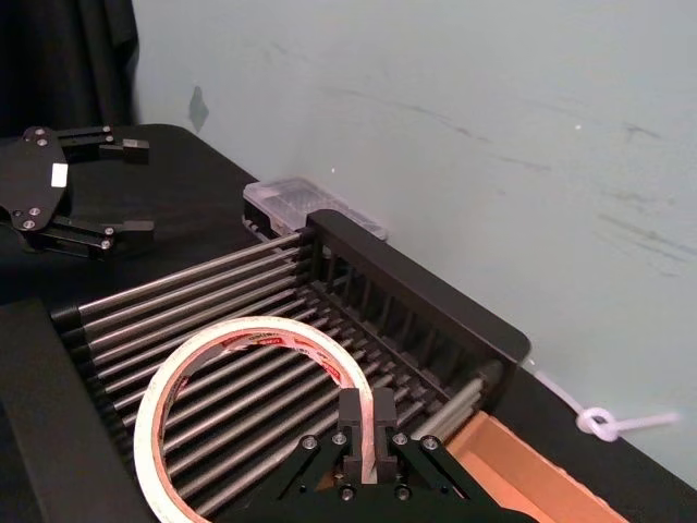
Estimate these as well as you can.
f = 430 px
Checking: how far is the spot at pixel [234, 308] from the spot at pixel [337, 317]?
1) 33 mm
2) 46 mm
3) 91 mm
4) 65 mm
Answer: 3
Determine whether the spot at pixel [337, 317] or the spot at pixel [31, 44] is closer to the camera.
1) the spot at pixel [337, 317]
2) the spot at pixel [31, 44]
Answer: 1
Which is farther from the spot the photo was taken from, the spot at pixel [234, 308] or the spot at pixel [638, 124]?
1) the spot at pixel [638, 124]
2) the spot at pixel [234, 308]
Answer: 2
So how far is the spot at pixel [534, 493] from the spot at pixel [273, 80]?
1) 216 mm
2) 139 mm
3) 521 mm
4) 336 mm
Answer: 3
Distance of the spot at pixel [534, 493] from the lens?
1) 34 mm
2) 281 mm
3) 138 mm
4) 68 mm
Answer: 2
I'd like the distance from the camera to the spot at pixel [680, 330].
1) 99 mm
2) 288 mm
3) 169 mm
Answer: 2
